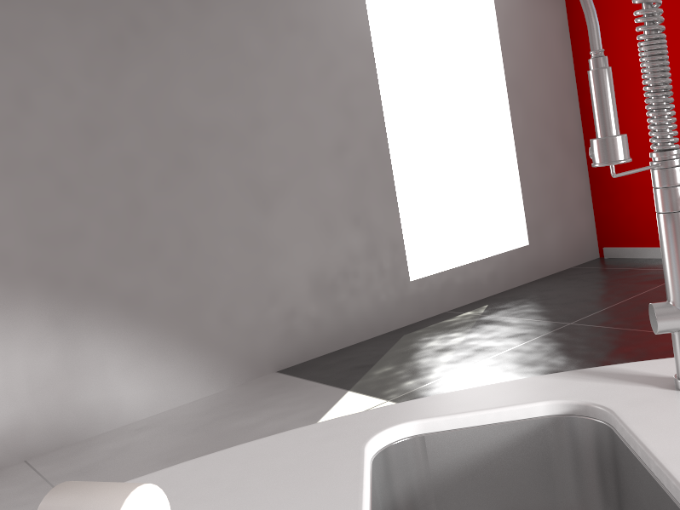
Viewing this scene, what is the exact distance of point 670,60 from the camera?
5.76m

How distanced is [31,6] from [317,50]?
5.81 feet

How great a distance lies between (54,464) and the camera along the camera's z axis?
12.3ft

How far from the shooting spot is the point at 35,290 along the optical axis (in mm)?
3899

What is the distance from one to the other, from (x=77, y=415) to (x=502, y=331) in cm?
255

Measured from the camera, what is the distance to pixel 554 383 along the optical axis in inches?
42.9

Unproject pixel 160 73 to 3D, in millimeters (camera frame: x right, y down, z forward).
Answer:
(-1019, -1032, 4277)

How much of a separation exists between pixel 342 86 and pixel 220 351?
1918mm

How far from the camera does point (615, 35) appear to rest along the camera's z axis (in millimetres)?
6079

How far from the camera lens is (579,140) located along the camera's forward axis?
6.50 m

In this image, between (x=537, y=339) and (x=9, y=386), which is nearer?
(x=9, y=386)

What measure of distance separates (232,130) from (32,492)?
2242 mm

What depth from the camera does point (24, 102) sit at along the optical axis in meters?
3.85

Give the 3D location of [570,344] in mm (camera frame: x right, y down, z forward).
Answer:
(1300, 503, 4262)

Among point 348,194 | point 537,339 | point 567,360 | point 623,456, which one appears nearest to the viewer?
point 623,456

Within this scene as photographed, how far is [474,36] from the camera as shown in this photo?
20.0 feet

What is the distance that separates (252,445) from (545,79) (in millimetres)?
5767

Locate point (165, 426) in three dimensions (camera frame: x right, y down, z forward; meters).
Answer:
(-0.92, 0.91, 4.04)

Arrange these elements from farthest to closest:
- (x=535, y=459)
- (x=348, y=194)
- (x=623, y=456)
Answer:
(x=348, y=194) > (x=535, y=459) > (x=623, y=456)

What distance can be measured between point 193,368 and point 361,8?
2.64 meters

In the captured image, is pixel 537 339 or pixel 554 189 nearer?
pixel 537 339

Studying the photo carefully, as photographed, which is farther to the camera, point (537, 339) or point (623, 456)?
point (537, 339)

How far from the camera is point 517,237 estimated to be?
6199 millimetres
